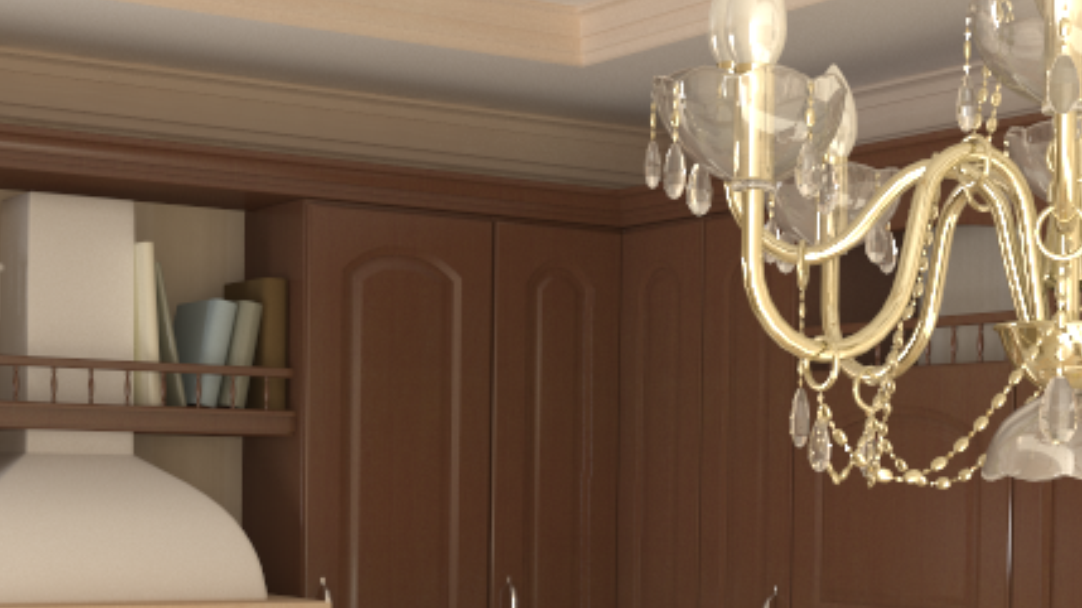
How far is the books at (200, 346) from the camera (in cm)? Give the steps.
Endpoints: (209, 298), (188, 400)
Actual span ≈ 20.1 cm
Span in pixels = √((209 − 188)² + (400 − 298)²) = 104 px
Focal length ≈ 2240 px
Depth = focal length × actual span ÷ span in pixels = 2240 × 20.1 ÷ 104 = 432.9 cm
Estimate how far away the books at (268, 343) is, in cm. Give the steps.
Endpoints: (266, 276), (265, 410)
Actual span ≈ 26.2 cm
Span in pixels = √((266 − 265)² + (410 − 276)²) = 134 px
Depth = focal length × actual span ÷ span in pixels = 2240 × 26.2 ÷ 134 = 438.0 cm
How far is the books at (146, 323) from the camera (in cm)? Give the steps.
Endpoints: (143, 240), (150, 405)
Actual span ≈ 31.3 cm
Span in pixels = √((150 − 143)² + (405 − 240)²) = 165 px
Depth = focal length × actual span ÷ span in pixels = 2240 × 31.3 ÷ 165 = 424.9 cm
